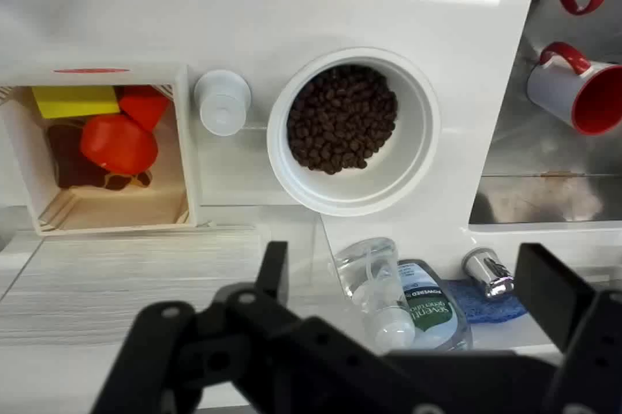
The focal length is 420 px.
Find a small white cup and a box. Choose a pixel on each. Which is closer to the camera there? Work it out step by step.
Small white cup: at (222, 93), depth ≈ 35.1 cm
Box: at (85, 209), depth ≈ 40.5 cm
Compare the depths: 35.1 < 40.5
Answer: small white cup
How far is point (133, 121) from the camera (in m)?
0.361
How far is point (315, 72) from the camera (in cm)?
34.1
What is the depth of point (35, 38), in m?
0.344
